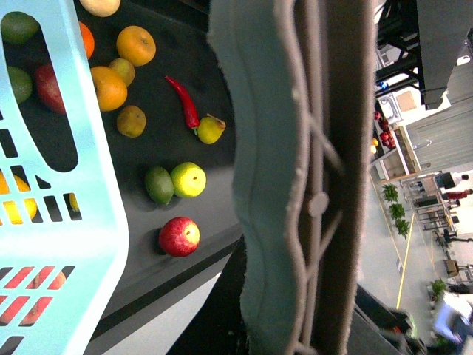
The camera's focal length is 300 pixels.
Q: Which way in the image should the small yellow pear-shaped fruit at [211, 129] be dragged so it ends up nearer the orange at [135, 42], left or right?
A: left
Q: Which way, left or right in the image, would the small yellow pear-shaped fruit at [211, 129] be shoved if the orange at [135, 42] were pushed straight into it?
A: right
Q: Rotate this image 180 degrees: would the orange at [135, 42] then appear higher than the small yellow pear-shaped fruit at [211, 129]?
A: no
Q: For someone facing the lens head-on, which arm, left or right, would have to reach across their body to touch the teal basket at [83, 245]?
A: left
Q: If the robot must leave behind whichever item appears nearer the bottom of the photo, which of the orange at [135, 42] or the small yellow pear-shaped fruit at [211, 129] does it take?
A: the orange
